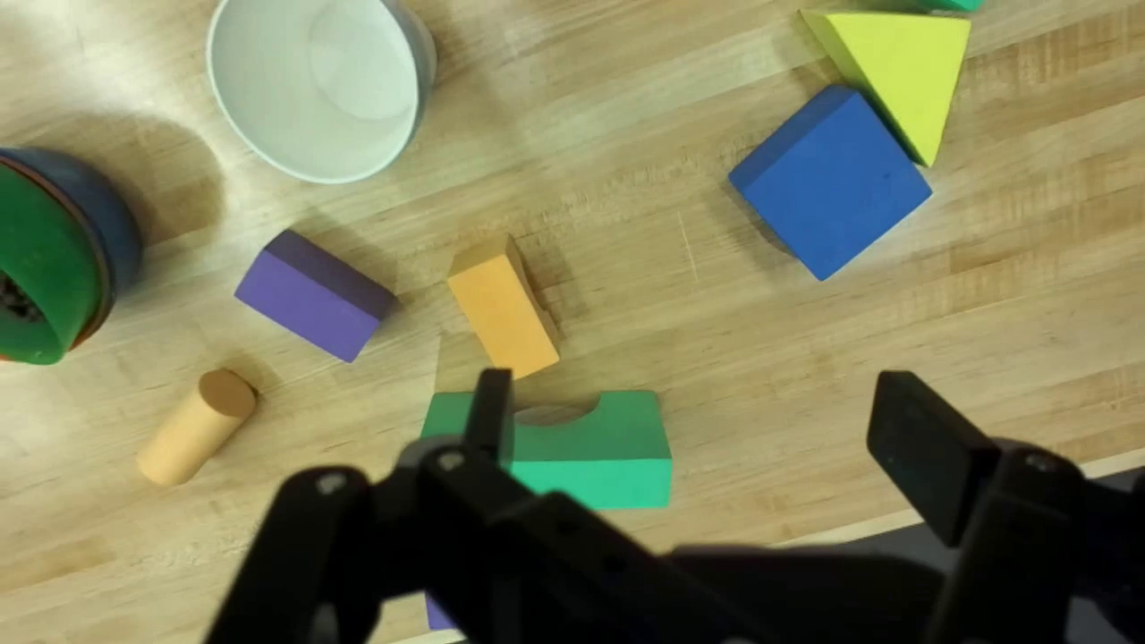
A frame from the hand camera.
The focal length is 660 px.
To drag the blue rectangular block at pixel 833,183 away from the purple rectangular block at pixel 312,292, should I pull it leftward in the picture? no
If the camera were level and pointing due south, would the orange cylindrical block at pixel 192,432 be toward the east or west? east
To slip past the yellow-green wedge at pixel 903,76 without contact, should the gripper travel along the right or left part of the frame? left
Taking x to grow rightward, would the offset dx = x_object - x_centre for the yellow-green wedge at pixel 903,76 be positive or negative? positive
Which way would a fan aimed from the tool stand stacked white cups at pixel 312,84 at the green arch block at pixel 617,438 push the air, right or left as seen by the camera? right
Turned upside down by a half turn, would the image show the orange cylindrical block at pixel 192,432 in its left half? no
